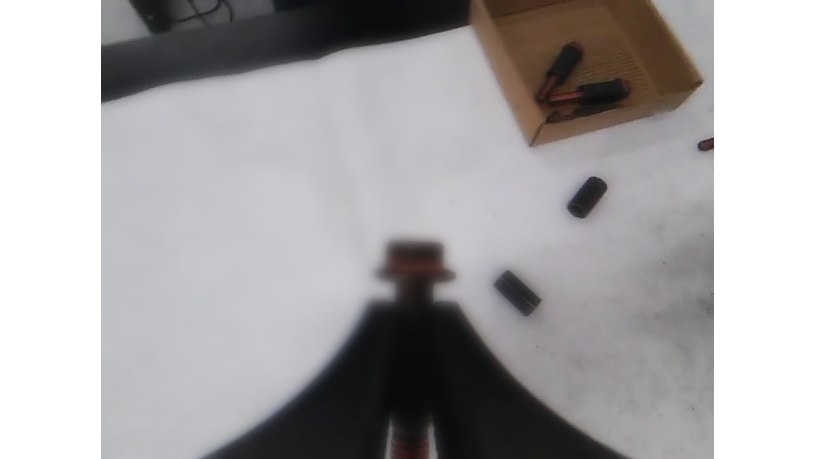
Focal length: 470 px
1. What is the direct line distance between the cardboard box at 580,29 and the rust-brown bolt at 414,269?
43.8cm
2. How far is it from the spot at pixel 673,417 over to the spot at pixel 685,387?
2.4cm
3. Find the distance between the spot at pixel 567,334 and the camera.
35.9cm
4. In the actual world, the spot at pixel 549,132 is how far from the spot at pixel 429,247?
31.2cm
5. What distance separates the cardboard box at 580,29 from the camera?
47.2cm
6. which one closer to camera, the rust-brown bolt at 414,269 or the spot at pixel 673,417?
the rust-brown bolt at 414,269
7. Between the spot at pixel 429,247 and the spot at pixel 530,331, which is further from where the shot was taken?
the spot at pixel 530,331
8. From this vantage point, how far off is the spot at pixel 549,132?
40.1cm
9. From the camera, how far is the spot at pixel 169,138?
41.0cm
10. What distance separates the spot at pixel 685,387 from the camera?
34.7cm
